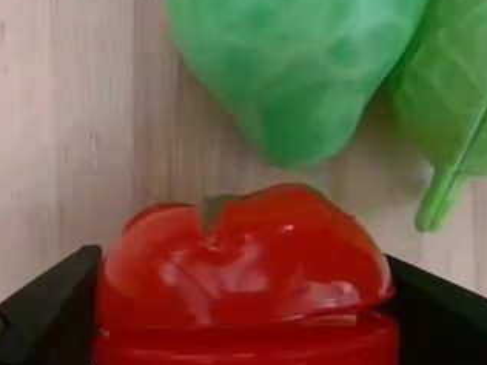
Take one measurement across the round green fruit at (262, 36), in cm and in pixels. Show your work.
True size ~ 4.4 cm
Edge pixels: (173, 36), (412, 36)
Size in pixels = 412 - 173 = 239 px
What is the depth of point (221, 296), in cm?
7.7
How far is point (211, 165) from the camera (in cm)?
12.7
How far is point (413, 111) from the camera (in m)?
0.102
